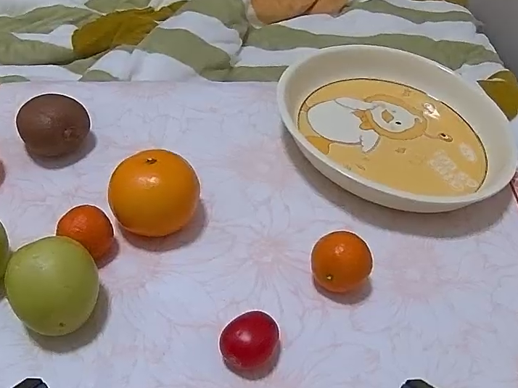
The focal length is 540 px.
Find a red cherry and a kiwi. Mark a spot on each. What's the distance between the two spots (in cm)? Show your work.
Red cherry: at (250, 338), depth ≈ 28.7 cm
Kiwi: at (53, 125), depth ≈ 37.5 cm
Offset across the image ≈ 19.6 cm
Depth offset = 37.5 − 28.7 = 8.8 cm
Straight-line distance = √(offset across the image² + depth offset²) = √(19.6² + 8.8²) = 21.5 cm
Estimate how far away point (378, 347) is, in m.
0.31
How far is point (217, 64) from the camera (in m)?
0.78
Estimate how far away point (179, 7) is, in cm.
90.8
